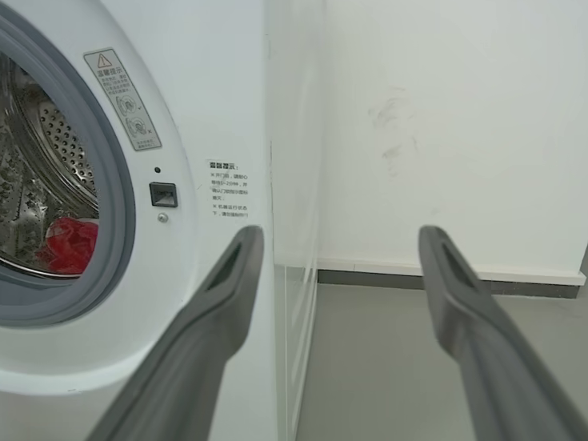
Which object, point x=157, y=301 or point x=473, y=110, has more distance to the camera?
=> point x=473, y=110
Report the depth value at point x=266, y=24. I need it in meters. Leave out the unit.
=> 0.27
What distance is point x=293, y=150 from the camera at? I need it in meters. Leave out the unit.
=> 0.42
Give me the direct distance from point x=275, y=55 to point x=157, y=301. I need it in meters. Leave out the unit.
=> 0.27
